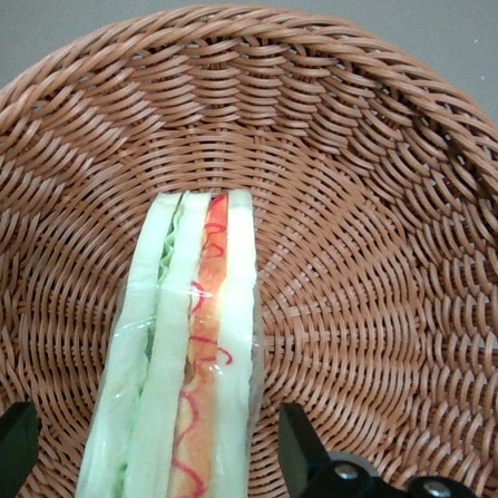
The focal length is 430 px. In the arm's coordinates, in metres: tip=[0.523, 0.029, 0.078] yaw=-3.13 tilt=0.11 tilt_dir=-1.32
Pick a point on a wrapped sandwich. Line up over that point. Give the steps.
Wrapped sandwich: at (185, 368)
Where the gripper would land: (161, 411)
Offset right in the image ≈ 0.010 m
Offset up in the image ≈ 0.022 m
Image right, in the arm's axes = (cos(yaw), sin(yaw)) = (cos(-3.13), sin(-3.13)) = (-1.000, -0.012)
Image up, in the arm's axes = (-sin(yaw), cos(yaw)) = (0.012, -1.000)
Move = offset right × image right + offset up × image up = 0.010 × (-1.000, -0.012) + 0.022 × (0.012, -1.000) = (-0.010, -0.022) m
Goal = tip + move = (0.523, 0.029) + (-0.010, -0.022) = (0.513, 0.007) m
Length of the move = √((-0.010)² + (-0.022)²) = 0.024 m
Lined up already (within 0.02 m)? 0.024 ≥ 0.02, so no
